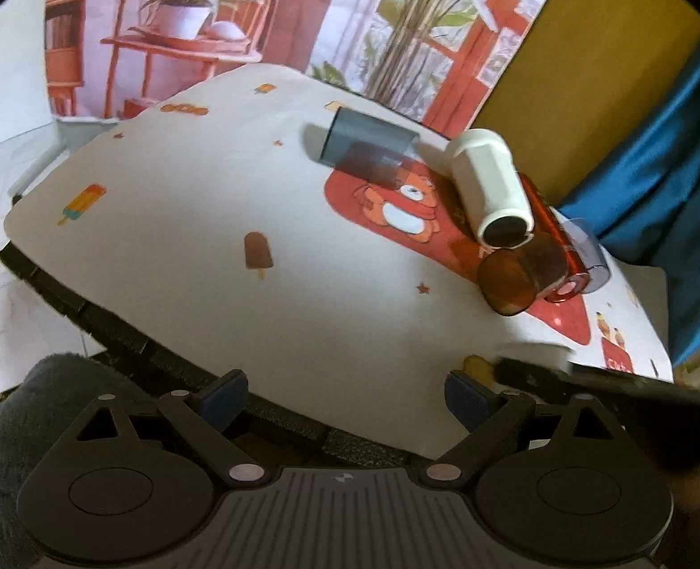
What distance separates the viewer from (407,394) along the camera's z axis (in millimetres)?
220

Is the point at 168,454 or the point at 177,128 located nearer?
the point at 168,454

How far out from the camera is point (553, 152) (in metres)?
0.553

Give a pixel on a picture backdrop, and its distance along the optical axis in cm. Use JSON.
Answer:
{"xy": [215, 45], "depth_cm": 56.4}

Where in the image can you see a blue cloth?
[654,179]

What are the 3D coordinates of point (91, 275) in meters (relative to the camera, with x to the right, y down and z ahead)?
(-0.180, -0.008, 0.182)

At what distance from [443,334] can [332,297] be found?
96 mm

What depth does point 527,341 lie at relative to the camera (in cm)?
29.6

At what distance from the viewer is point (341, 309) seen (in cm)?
24.1

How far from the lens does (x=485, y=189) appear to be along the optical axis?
12.96 inches

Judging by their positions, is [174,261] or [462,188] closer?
[174,261]

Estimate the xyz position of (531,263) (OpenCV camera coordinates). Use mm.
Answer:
(162, -20, 266)

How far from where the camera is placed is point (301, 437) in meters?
0.182

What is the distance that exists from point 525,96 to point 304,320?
0.671m

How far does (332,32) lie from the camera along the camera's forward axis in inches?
21.86

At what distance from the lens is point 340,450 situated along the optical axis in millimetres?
184

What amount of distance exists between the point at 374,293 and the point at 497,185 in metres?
0.192

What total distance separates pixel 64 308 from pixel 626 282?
2.779 ft

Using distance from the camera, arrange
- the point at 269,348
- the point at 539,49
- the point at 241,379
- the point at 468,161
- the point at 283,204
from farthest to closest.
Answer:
1. the point at 539,49
2. the point at 468,161
3. the point at 283,204
4. the point at 269,348
5. the point at 241,379

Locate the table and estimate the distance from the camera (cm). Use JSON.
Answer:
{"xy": [215, 281], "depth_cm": 21.8}
